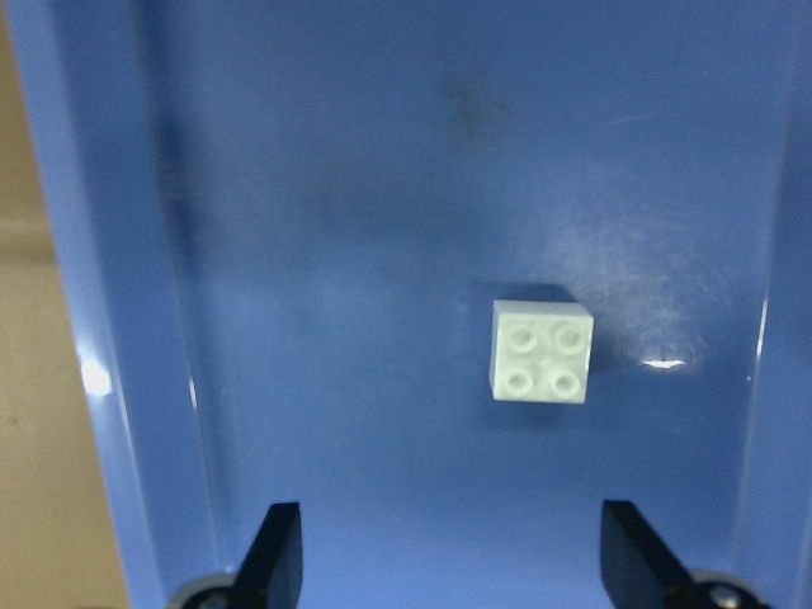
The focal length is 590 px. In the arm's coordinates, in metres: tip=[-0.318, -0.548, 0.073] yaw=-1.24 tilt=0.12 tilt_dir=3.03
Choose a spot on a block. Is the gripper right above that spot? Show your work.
Block: at (542, 339)
Where the gripper would land: (451, 405)
Error right in the image ≈ 0.032 m
Error up in the image ≈ 0.034 m
Image right, in the arm's axes = (cos(yaw), sin(yaw)) = (cos(-1.24), sin(-1.24)) = (0.325, -0.946)
Image up, in the arm's axes = (-sin(yaw), cos(yaw)) = (0.946, 0.325)
Move = error right × image right + error up × image up = 0.032 × (0.325, -0.946) + 0.034 × (0.946, 0.325) = (0.043, -0.019) m
Goal = tip + move = (-0.318, -0.548) + (0.043, -0.019) = (-0.275, -0.567) m
Distance to move = √(0.043² + (-0.019)²) = 0.047 m
Lined up (within 0.02 m)? 0.047 ≥ 0.02, so no
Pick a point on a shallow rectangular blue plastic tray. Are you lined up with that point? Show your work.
Shallow rectangular blue plastic tray: at (300, 193)
Where the gripper would land: (451, 405)
Error right in the image ≈ -0.055 m
Error up in the image ≈ 0.086 m
Image right, in the arm's axes = (cos(yaw), sin(yaw)) = (cos(-1.24), sin(-1.24)) = (0.325, -0.946)
Image up, in the arm's axes = (-sin(yaw), cos(yaw)) = (0.946, 0.325)
Move = error right × image right + error up × image up = -0.055 × (0.325, -0.946) + 0.086 × (0.946, 0.325) = (0.063, 0.080) m
Goal = tip + move = (-0.318, -0.548) + (0.063, 0.080) = (-0.255, -0.468) m
Distance to move = √(0.063² + 0.080²) = 0.102 m
Lined up (within 0.02 m)? 0.102 ≥ 0.02, so no
